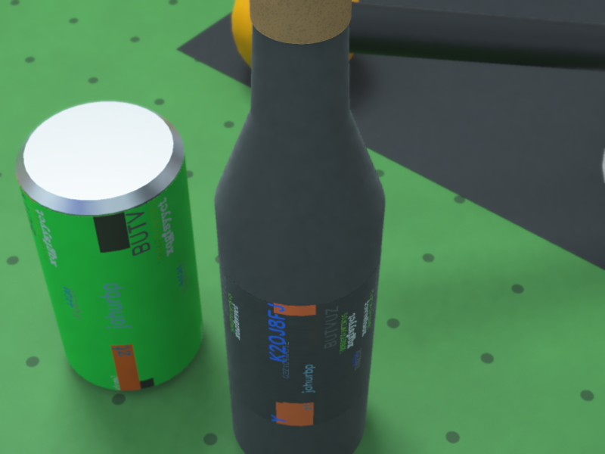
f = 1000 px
Query: I'd like the distance from the camera to the can at (115, 241). A rough figure will do. Write numbers in words.
Result: Thirty-eight centimetres
Query: How distant is point (314, 273) from the can at (115, 241)? A rough figure will do. Write numbers in words.
Result: Nine centimetres
Query: Could you estimate how far point (314, 273) is from the camera? A rough figure will do. Write numbers in words.
Result: Thirty-three centimetres
Query: how far away is point (266, 91) from the camera in this shot
A rough figure will do. Write numbers in words.
Result: Thirty centimetres
Query: Taking 90 centimetres as the threshold, is point (66, 247) beyond it from the camera?
Result: No
Query: What is the depth separation between point (104, 184) and point (401, 197), the farther of the two? A rough figure will do. Write numbers in words.
Result: Seventeen centimetres
Query: Which sits closer to the camera, point (132, 410) or point (474, 147), in this frame?
Result: Point (132, 410)
